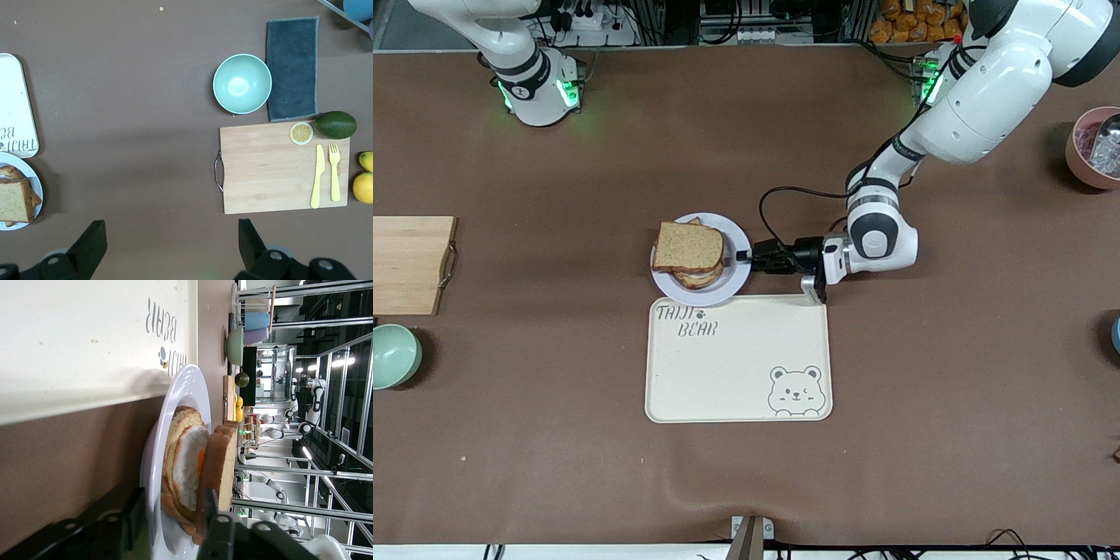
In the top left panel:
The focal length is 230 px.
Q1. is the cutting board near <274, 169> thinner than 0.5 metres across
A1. yep

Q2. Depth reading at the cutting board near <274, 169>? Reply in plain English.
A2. About 0.589 metres from the camera.

